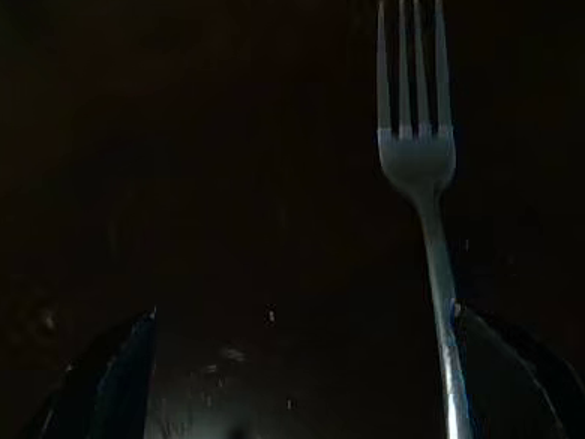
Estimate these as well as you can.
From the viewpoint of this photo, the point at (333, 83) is 0.192 meters away.
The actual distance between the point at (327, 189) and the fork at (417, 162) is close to 0.025 meters.
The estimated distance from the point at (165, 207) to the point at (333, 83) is 0.066 meters.
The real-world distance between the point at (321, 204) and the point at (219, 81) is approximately 0.063 meters.
